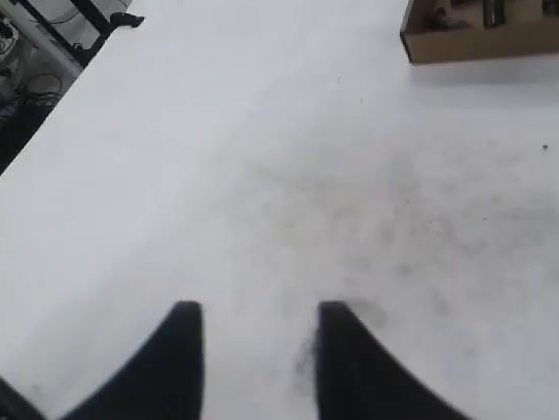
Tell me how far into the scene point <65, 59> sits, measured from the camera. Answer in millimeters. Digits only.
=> 1897
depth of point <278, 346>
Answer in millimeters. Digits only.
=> 398
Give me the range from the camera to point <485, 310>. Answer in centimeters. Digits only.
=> 34.7
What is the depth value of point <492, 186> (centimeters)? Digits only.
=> 39.2
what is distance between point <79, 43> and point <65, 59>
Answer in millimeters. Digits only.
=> 653
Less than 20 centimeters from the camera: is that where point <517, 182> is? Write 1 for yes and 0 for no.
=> 0
